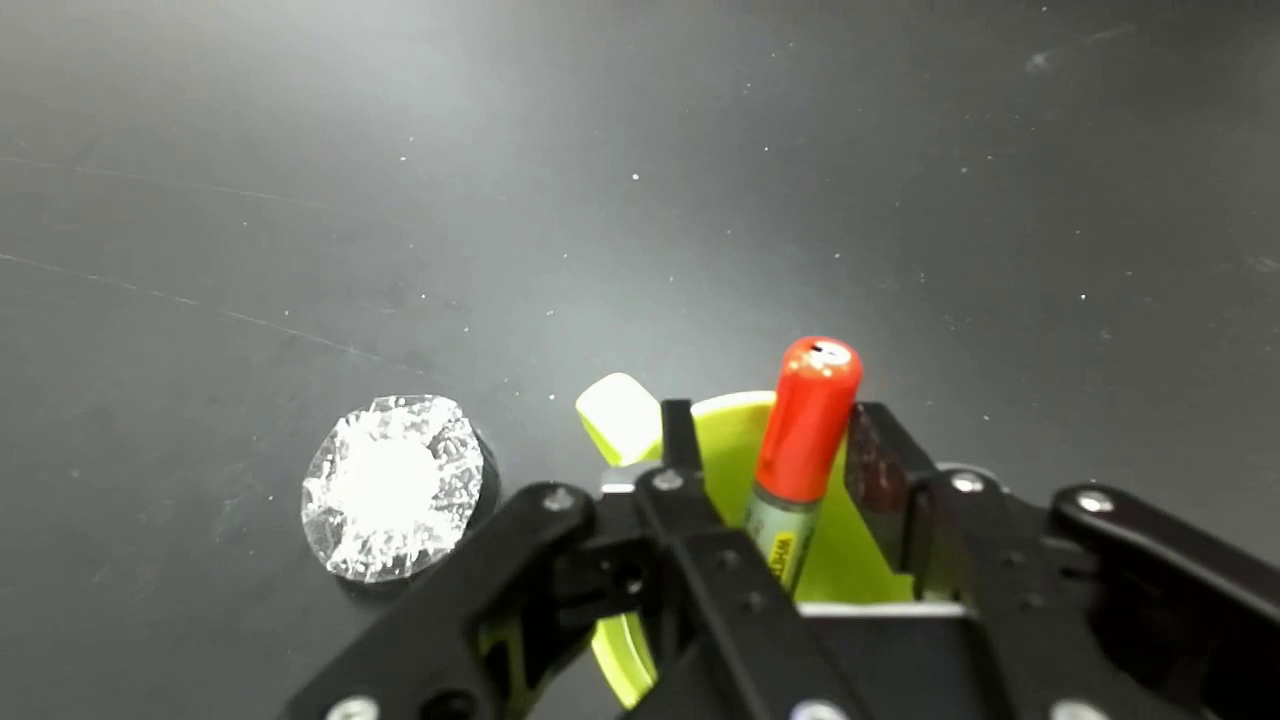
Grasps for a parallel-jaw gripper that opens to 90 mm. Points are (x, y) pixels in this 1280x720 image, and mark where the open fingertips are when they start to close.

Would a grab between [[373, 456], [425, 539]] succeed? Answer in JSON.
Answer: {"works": false, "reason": "too_narrow"}

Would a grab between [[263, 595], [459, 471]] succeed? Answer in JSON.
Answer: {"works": false, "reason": "finger_hits_object"}

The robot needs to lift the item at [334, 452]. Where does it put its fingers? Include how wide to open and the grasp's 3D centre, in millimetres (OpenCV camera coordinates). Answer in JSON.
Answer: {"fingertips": [[330, 594], [474, 396]], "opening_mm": 90, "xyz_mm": [-92, 49, 285]}

